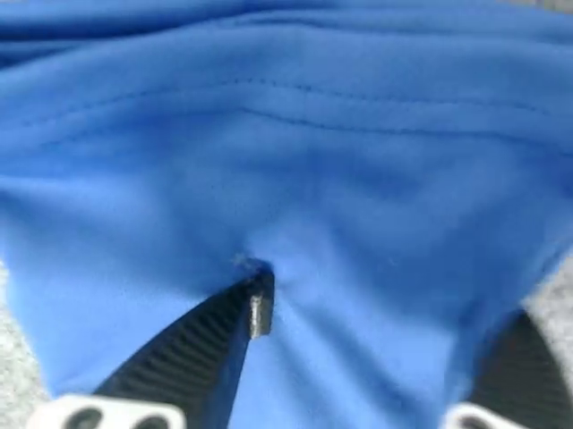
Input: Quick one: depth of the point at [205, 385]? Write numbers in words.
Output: Nine centimetres.
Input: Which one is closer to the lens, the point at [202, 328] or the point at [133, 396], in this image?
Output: The point at [133, 396].
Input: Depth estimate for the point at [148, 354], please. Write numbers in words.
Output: Nine centimetres.
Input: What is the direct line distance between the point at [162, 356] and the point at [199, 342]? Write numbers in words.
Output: One centimetre.
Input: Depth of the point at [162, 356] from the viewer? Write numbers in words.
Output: Nine centimetres.
